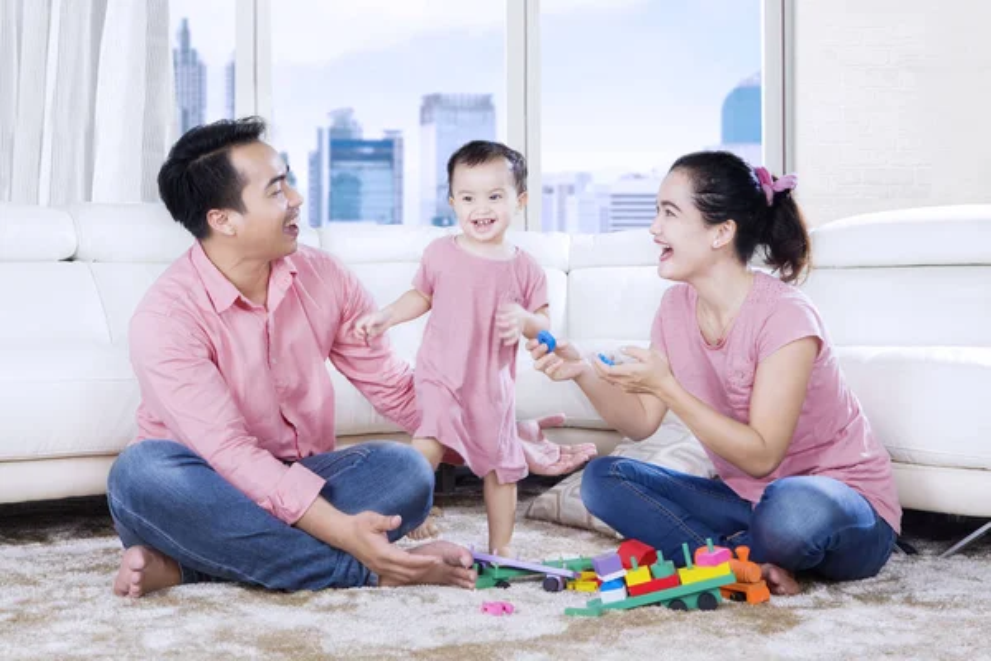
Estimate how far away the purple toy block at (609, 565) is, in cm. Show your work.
Endpoints: (592, 564), (622, 564)
Real size ≈ 4.3 cm
Apparent size = 622 - 592 = 30 px
Focal length ≈ 1190 px
Depth = focal length × real size / apparent size = 1190 × 4.3 / 30 = 170.6 cm
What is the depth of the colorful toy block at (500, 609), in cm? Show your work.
Endpoints: (481, 608), (514, 608)
Real size ≈ 4.7 cm
Apparent size = 514 - 481 = 33 px
Depth = focal length × real size / apparent size = 1190 × 4.7 / 33 = 169.5 cm
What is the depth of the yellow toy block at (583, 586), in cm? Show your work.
Endpoints: (567, 583), (598, 586)
Real size ≈ 4.8 cm
Apparent size = √((598 - 567)² + (586 - 583)²) = 31 px
Depth = focal length × real size / apparent size = 1190 × 4.8 / 31 = 184.3 cm
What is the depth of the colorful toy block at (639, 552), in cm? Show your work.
Endpoints: (617, 554), (657, 554)
Real size ≈ 6.4 cm
Apparent size = 657 - 617 = 40 px
Depth = focal length × real size / apparent size = 1190 × 6.4 / 40 = 190.4 cm
